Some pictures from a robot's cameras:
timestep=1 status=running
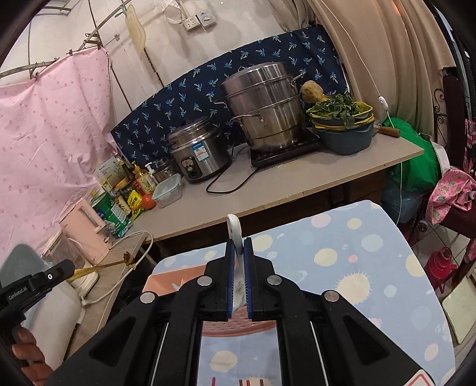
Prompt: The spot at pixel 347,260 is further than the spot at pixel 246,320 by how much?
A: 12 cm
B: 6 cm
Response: B

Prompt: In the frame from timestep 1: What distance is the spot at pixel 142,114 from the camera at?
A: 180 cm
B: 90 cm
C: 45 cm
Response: B

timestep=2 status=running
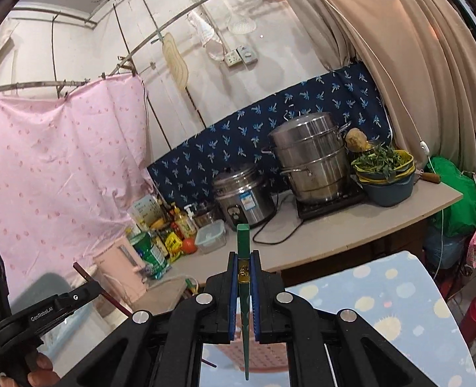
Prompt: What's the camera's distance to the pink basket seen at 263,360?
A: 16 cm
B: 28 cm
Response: B

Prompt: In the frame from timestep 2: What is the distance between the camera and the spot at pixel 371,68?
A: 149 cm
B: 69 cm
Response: B

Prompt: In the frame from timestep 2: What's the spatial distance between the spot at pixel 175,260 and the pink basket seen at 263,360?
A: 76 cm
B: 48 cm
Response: A

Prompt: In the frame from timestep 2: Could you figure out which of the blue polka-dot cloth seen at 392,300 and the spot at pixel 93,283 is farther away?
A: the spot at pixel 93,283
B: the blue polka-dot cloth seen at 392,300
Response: B

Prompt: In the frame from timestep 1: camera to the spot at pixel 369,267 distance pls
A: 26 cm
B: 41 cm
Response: A

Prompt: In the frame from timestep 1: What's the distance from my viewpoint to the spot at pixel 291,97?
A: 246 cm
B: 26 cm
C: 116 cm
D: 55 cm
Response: D

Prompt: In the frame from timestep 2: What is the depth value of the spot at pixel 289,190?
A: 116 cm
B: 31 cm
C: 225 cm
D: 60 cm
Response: A

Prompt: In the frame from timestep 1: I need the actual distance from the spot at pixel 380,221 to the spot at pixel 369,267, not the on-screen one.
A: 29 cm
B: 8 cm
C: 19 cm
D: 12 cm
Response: D

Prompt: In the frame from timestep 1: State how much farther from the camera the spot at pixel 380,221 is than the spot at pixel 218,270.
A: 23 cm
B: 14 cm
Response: A

